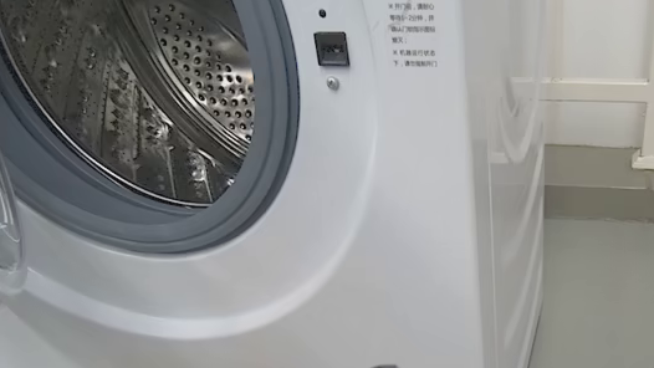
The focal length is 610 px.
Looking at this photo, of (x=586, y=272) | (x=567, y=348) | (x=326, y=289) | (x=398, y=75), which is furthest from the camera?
(x=586, y=272)

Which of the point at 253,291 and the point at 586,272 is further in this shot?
the point at 586,272

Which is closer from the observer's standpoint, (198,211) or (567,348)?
(198,211)

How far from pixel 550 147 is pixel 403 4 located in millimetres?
967

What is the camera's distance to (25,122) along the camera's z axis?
625mm

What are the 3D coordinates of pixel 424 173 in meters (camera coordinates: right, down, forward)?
(0.064, -0.008, 0.424)

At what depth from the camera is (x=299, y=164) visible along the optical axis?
483mm

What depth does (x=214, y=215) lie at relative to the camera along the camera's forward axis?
1.743 ft

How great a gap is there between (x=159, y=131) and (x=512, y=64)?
384 millimetres

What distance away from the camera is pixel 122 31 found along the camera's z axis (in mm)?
790

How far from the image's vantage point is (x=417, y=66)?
1.304ft

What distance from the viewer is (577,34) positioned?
116.5 centimetres

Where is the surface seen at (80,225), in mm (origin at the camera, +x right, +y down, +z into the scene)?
(-202, 39, 596)

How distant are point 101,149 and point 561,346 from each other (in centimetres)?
58.5

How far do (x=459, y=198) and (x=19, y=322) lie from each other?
1.499ft

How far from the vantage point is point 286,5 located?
17.26 inches

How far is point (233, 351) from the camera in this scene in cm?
57.1

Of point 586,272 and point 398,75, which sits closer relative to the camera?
point 398,75

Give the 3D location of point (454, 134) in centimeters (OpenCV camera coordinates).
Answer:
(8.1, -3.3, 40.4)

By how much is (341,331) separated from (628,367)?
1.453 feet

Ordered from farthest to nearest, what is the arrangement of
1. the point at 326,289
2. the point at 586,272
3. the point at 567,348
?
the point at 586,272, the point at 567,348, the point at 326,289

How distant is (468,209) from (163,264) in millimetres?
285

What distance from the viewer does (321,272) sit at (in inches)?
19.77
